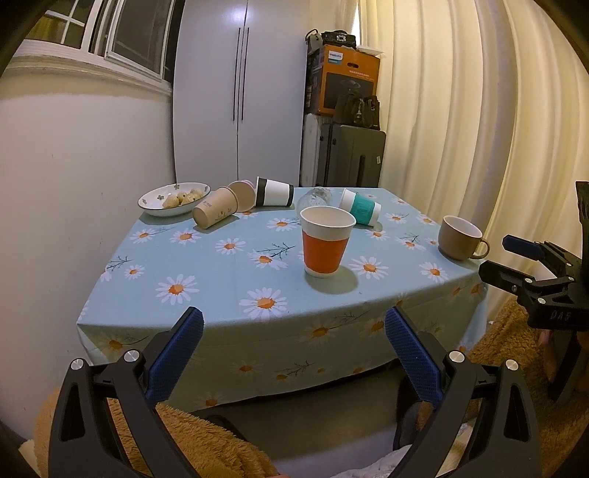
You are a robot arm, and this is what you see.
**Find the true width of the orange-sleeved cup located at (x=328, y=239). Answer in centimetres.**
6 centimetres.

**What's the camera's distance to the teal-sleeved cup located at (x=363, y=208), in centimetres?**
47 centimetres.

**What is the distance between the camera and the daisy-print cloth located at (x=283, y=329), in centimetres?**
27 centimetres.

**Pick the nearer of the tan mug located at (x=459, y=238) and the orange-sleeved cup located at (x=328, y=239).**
The orange-sleeved cup.

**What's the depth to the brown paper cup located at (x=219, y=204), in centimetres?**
44 centimetres.

